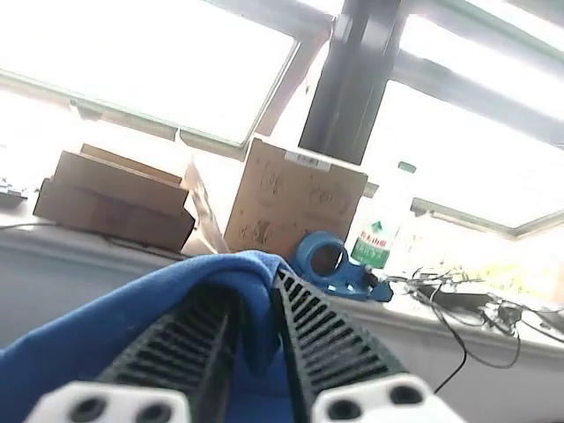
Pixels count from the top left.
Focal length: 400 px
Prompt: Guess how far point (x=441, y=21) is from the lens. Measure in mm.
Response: roughly 677mm

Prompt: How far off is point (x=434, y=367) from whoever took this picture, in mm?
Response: roughly 686mm

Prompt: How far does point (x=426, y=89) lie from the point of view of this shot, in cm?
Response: roughly 77.1cm

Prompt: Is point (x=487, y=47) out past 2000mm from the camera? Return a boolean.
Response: false

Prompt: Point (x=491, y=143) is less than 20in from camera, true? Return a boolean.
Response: false

